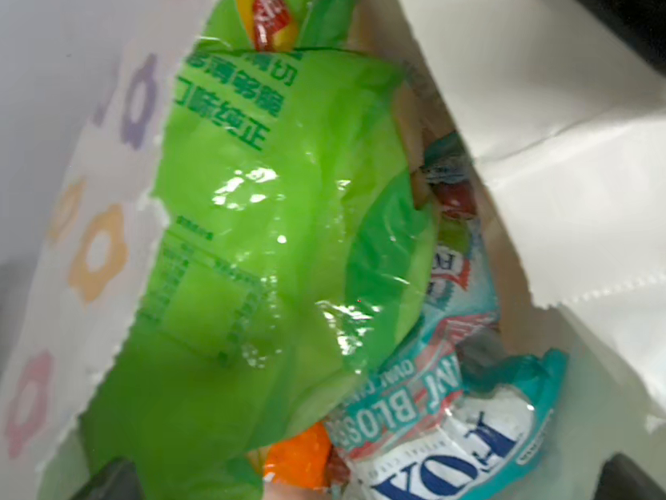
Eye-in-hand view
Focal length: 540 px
How far back from the lens is the surface at (551, 266) (centimetres)? -> About 13.2 cm
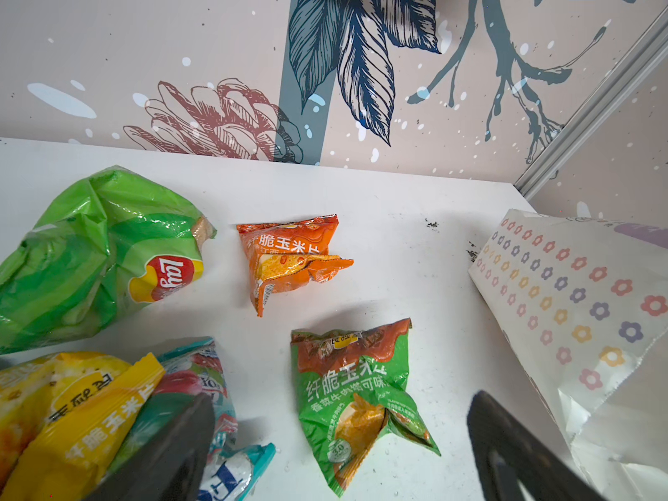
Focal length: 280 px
How far back from the lens is the surface at (261, 366) (centimetres)? -> About 29.1 cm
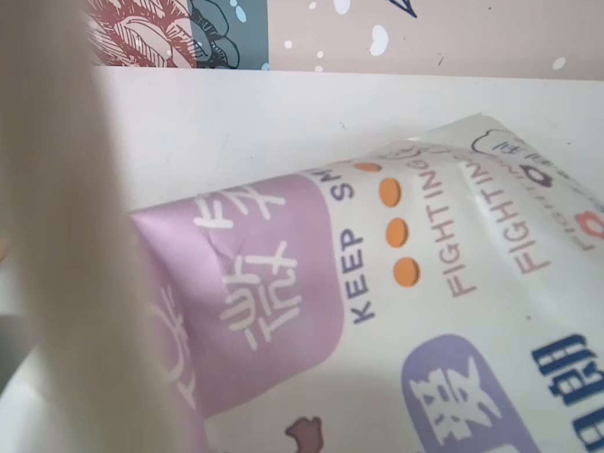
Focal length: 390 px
How far back from the lens is the surface at (437, 266) (centimetres)? -> About 14.4 cm
